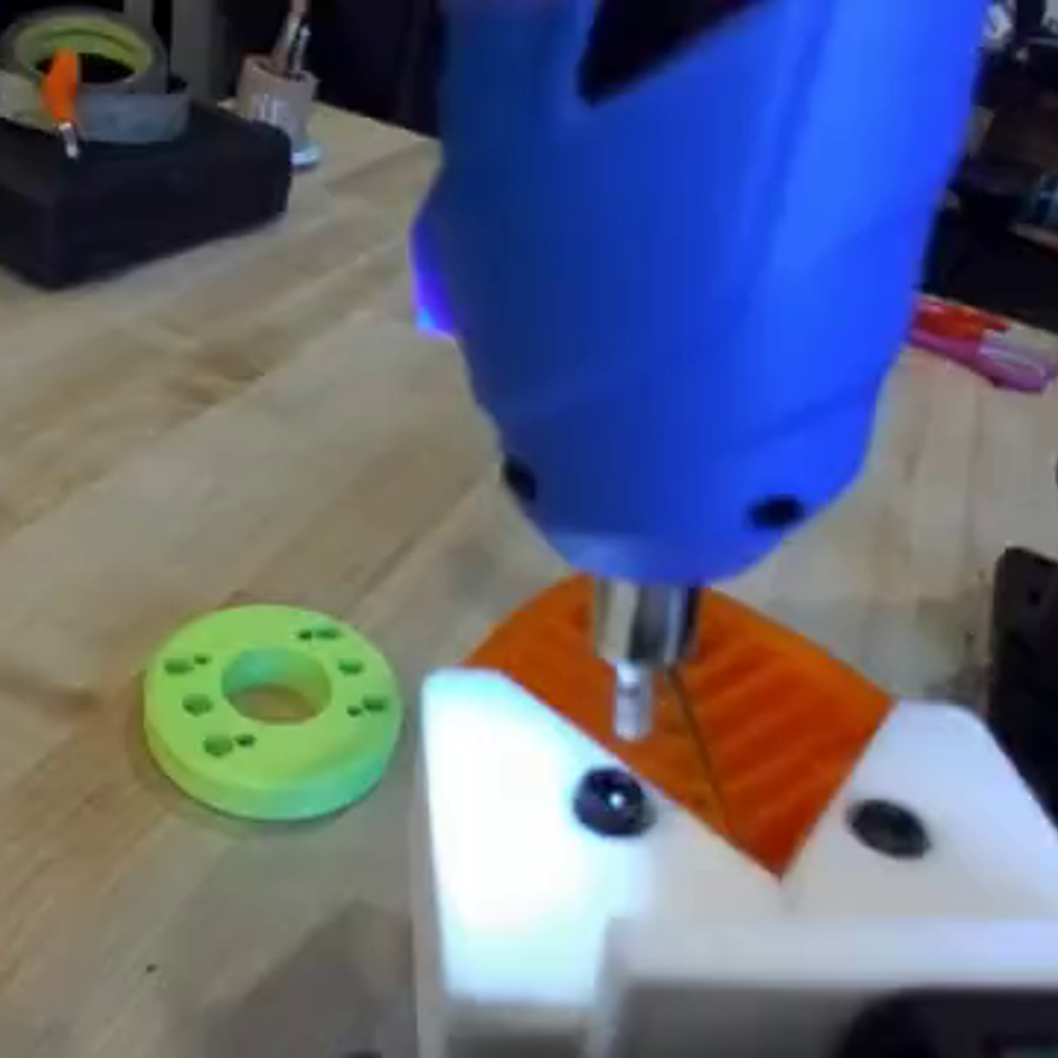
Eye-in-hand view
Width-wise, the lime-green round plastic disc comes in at 8.6 centimetres.
